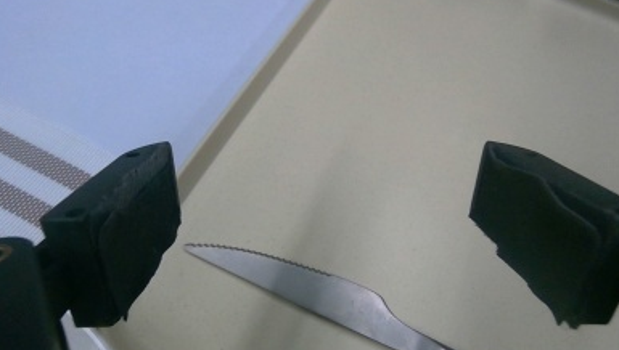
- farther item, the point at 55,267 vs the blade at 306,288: the blade at 306,288
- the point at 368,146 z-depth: 8 inches
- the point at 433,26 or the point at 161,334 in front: the point at 161,334
